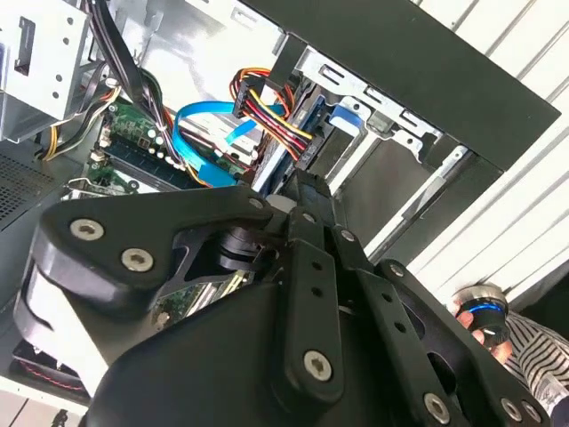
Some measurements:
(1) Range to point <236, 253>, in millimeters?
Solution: 113
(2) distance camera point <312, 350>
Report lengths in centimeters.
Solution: 6.9
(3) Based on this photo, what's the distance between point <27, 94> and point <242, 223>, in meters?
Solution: 0.163
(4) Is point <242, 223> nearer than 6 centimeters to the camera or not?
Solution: nope
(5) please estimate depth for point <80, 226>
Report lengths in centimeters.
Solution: 7.3
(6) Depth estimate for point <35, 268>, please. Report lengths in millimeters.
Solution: 71
